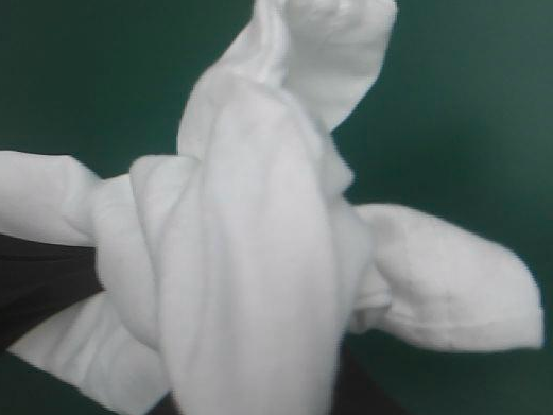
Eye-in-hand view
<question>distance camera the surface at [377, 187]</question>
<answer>0.227 m</answer>
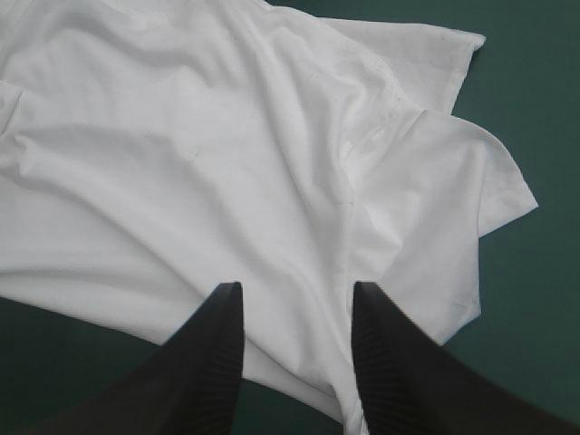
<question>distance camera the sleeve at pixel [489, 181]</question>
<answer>0.323 m</answer>
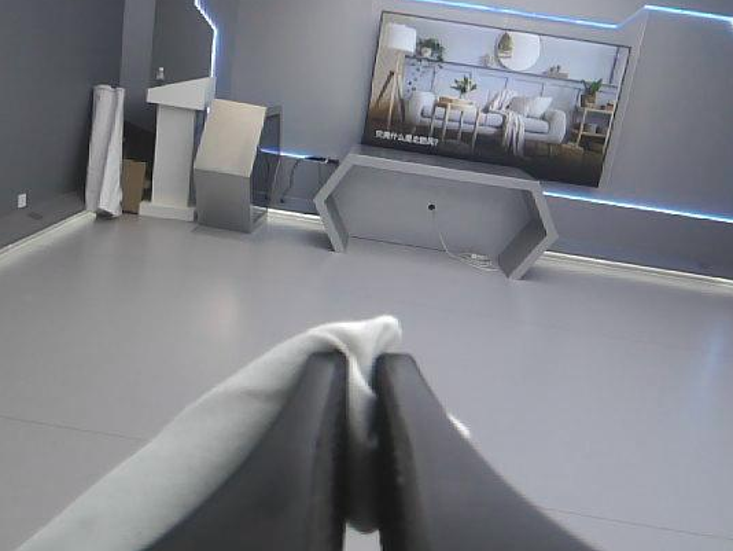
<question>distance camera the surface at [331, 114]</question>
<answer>4.629 m</answer>
